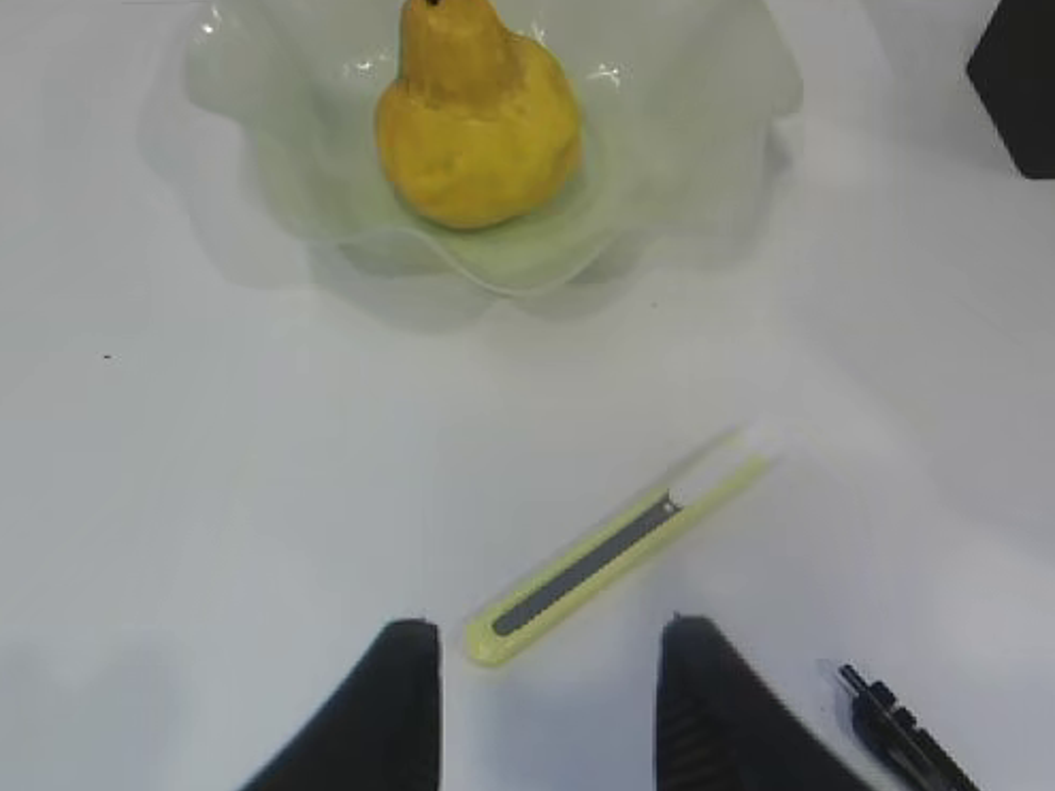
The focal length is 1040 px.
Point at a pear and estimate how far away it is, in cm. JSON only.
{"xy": [472, 109], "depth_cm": 35.3}
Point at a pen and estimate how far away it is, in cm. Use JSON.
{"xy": [947, 785], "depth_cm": 29.3}
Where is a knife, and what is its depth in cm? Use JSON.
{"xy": [619, 553], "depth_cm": 32.5}
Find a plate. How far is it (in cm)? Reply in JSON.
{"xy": [723, 69], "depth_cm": 40.4}
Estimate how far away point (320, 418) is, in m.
0.352
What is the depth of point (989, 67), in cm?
46.0
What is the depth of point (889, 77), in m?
0.473
